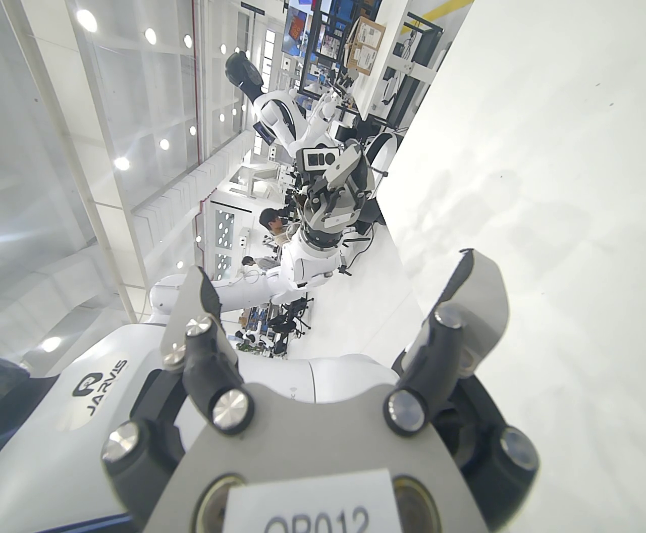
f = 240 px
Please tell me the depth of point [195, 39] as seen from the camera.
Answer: 4.21 metres.
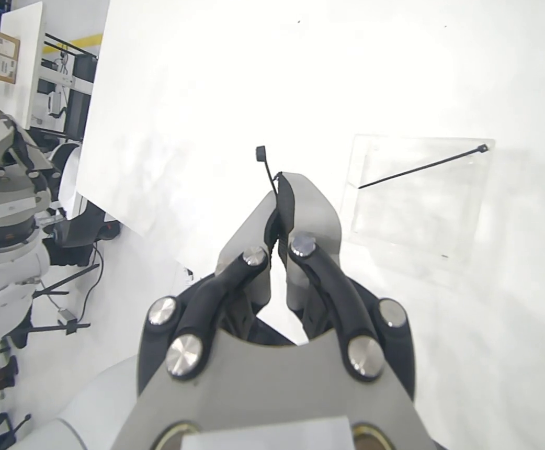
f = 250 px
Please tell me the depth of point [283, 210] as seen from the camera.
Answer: 0.11 metres.
